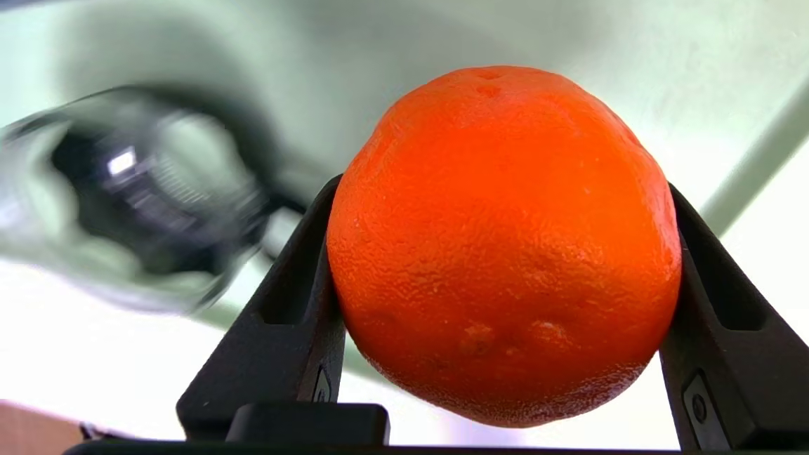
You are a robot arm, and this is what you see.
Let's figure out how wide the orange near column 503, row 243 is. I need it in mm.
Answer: 65 millimeters
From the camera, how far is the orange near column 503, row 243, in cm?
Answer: 7.2 centimeters
